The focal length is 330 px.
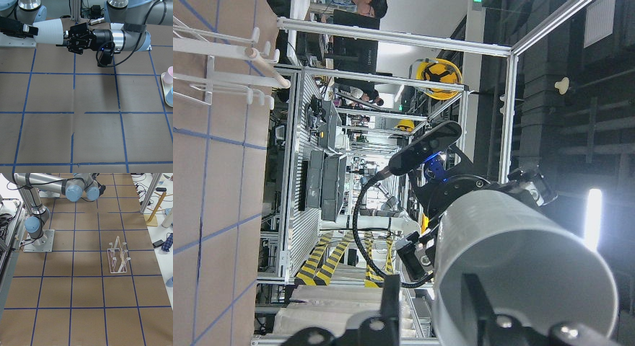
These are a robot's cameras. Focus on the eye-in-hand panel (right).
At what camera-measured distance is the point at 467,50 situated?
1.325m

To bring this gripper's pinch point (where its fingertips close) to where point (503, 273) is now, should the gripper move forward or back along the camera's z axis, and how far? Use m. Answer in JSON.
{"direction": "forward", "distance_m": 0.056}

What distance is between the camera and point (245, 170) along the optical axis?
1035 mm

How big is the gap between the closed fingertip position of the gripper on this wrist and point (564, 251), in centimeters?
7.4

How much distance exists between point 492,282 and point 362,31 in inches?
48.68

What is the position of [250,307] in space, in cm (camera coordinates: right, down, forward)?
(-55.6, 47.5, 119.1)

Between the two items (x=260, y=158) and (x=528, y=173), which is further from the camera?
(x=260, y=158)

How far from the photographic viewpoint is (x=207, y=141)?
2.528ft

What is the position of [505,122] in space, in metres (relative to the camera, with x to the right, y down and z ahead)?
(0.405, -0.213, 1.365)

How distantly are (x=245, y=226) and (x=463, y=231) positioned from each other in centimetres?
106.8

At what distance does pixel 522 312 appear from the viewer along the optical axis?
197 millimetres

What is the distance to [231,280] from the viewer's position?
3.258ft

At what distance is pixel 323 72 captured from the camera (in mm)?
1865

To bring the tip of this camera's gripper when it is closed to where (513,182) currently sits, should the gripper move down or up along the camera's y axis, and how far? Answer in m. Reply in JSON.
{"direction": "up", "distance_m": 0.051}

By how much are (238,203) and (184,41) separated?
1.920 feet

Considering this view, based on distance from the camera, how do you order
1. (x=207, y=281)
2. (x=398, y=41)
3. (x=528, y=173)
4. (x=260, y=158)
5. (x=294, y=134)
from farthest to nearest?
(x=294, y=134) > (x=398, y=41) > (x=260, y=158) > (x=207, y=281) > (x=528, y=173)

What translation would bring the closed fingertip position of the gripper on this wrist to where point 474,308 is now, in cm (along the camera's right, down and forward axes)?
(1.4, -0.6, -3.2)

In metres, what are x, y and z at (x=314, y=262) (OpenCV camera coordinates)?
(-0.619, 0.597, 2.258)

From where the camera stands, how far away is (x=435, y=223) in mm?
289

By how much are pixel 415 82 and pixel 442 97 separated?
250mm

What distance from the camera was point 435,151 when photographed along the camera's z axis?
35.3 centimetres

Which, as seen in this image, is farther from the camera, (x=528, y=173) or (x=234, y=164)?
(x=234, y=164)

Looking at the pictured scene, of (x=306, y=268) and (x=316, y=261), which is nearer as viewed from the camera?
(x=306, y=268)

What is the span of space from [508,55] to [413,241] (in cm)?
125.0

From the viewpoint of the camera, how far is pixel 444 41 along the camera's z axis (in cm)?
131.2

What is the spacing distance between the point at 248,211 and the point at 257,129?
27.3 centimetres

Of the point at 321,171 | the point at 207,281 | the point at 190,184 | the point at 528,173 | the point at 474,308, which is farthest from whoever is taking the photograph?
the point at 321,171
